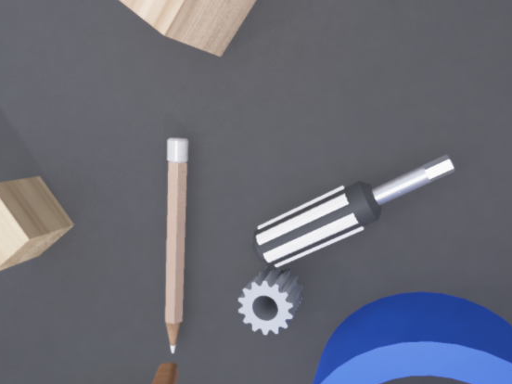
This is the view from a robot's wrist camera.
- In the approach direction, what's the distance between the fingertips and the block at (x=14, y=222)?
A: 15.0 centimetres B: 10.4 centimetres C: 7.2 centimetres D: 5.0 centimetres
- B
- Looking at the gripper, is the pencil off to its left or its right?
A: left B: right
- A
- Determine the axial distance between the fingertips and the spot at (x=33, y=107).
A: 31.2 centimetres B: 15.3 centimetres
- B
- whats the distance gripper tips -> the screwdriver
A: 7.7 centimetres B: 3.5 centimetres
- A
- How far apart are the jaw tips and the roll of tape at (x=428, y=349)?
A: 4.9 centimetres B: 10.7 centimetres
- A
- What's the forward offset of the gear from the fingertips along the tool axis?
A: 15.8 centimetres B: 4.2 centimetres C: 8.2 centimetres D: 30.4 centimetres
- C
